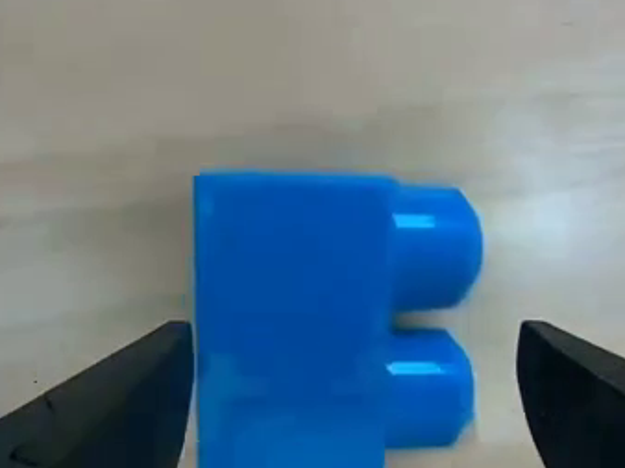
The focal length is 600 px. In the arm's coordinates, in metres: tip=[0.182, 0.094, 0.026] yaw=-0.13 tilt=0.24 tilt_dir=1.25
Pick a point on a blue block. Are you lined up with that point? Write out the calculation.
Blue block: at (330, 250)
Where the gripper would land: (358, 343)
Gap right in the picture ≈ -0.006 m
Gap up in the picture ≈ 0.018 m
Picture right, in the arm's axes = (cos(yaw), sin(yaw)) = (cos(-0.13), sin(-0.13)) = (0.992, -0.130)
Picture up, in the arm's axes = (-sin(yaw), cos(yaw)) = (0.130, 0.992)
Move = gap right × picture right + gap up × picture up = -0.006 × (0.992, -0.130) + 0.018 × (0.130, 0.992) = (-0.004, 0.019) m
Target = tip + move = (0.182, 0.094) + (-0.004, 0.019) = (0.178, 0.113) m
Length of the move = √((-0.004)² + 0.019²) = 0.019 m
Lined up (within 0.02 m)? 0.019 < 0.02, so yes
